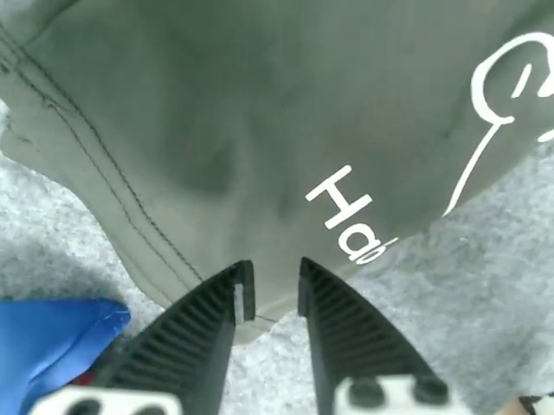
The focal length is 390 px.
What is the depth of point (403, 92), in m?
0.143
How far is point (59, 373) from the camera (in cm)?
14.6
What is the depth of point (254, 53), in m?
0.135
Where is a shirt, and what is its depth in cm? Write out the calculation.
Pixel: (260, 130)
Opposite edges: (37, 171), (506, 171)
Size in pixels = 506 - 37 = 469 px
Physical size ≈ 19.1 cm
Depth = focal length × physical size / size in pixels = 390 × 19.1 / 469 = 15.9 cm
